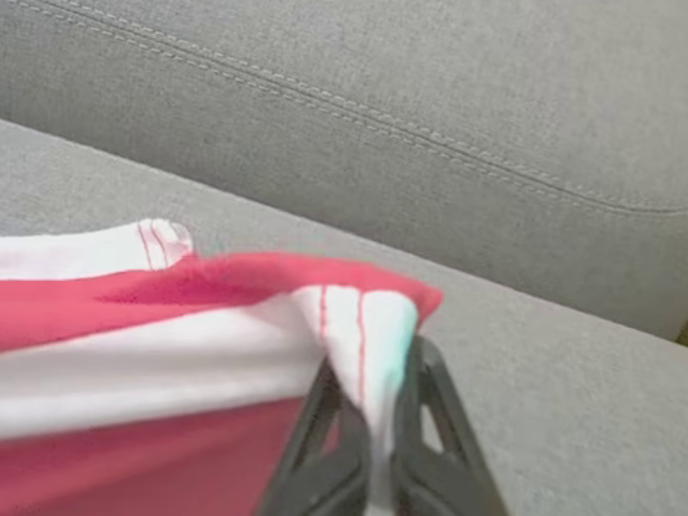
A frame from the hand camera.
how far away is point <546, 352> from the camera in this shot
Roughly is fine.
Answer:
The depth is 270 millimeters.
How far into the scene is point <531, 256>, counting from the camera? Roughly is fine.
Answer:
The depth is 391 millimeters.
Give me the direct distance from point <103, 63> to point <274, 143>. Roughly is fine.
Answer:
Just about 97 millimeters.
